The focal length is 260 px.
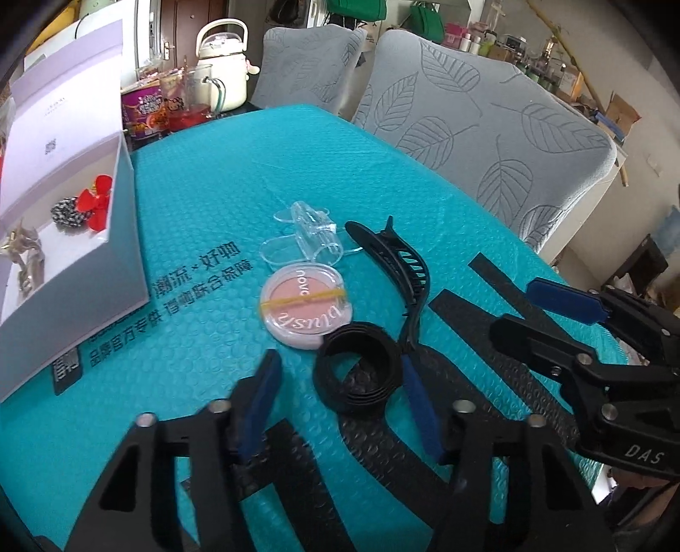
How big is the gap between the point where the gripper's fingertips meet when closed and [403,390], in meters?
0.04

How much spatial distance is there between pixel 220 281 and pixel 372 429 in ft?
0.42

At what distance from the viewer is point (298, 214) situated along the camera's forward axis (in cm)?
17.9

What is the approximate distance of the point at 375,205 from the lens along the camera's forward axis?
22.2 cm

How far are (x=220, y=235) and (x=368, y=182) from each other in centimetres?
14.7

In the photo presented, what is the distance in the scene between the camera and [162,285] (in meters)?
0.15

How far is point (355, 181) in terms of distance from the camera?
238 mm

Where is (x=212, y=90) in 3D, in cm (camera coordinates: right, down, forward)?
(-19.2, -30.1, 27.8)

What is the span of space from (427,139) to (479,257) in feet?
0.88

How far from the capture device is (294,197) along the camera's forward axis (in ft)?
0.70

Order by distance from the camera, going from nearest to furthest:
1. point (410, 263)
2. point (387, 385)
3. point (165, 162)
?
point (387, 385) < point (410, 263) < point (165, 162)

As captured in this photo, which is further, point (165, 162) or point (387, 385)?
point (165, 162)

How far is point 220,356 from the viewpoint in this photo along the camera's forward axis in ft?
0.43

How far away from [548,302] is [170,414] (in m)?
0.23

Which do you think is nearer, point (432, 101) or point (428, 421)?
point (428, 421)

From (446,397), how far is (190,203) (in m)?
0.23

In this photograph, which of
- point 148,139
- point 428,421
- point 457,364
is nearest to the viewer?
point 428,421

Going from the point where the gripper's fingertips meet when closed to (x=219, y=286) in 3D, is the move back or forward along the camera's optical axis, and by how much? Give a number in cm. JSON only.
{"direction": "forward", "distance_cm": 2.5}

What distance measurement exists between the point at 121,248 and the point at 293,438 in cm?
19.3

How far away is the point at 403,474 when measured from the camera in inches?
4.15

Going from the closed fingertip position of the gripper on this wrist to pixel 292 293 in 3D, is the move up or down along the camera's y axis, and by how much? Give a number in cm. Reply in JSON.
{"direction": "up", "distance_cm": 3.1}

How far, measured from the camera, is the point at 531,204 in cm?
29.1

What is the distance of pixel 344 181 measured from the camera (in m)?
0.24

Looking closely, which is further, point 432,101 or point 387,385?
point 432,101

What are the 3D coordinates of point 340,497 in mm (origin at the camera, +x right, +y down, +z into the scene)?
(1, 101, 96)

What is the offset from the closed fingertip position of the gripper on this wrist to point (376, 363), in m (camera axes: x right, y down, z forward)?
(0.020, 0.006, 0.003)

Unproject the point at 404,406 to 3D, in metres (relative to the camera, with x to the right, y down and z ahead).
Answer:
(0.036, 0.064, 0.128)
